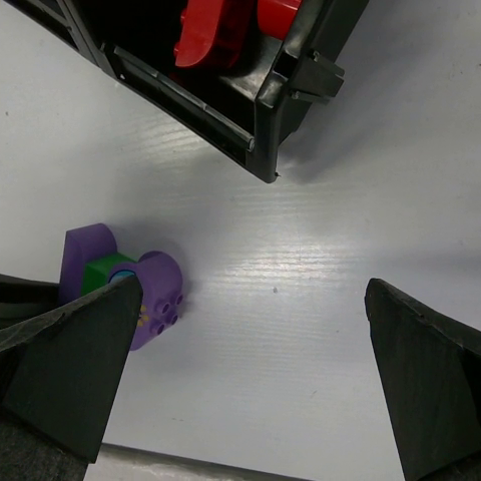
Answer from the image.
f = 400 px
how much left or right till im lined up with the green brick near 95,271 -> left 11 centimeters
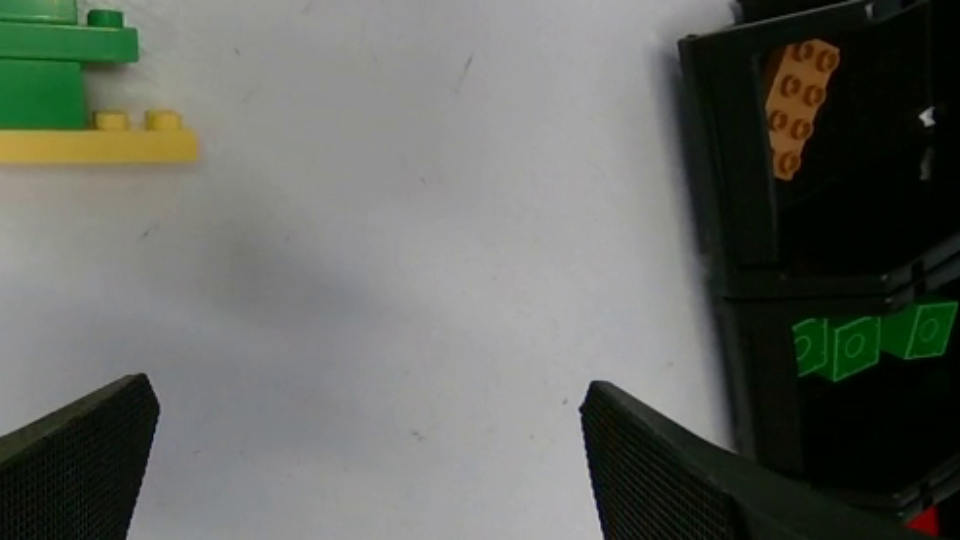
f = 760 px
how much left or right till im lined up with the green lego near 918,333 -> right 29 centimeters
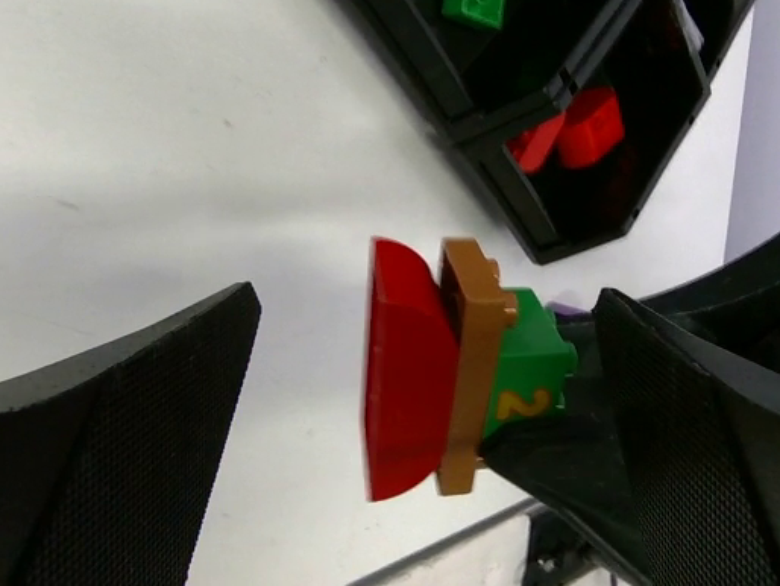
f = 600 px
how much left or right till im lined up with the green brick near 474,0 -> right 2 centimeters
